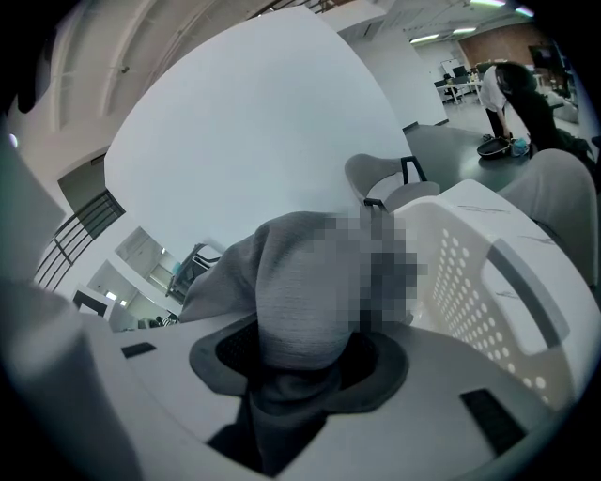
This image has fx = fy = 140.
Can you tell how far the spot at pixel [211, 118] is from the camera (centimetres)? The depth is 85.1 cm.
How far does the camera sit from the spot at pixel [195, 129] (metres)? I'd estimate 0.899 m.
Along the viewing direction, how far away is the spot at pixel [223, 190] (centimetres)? The camera is 128.9 cm from the spot at pixel [223, 190].
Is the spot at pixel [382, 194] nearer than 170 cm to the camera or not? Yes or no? yes
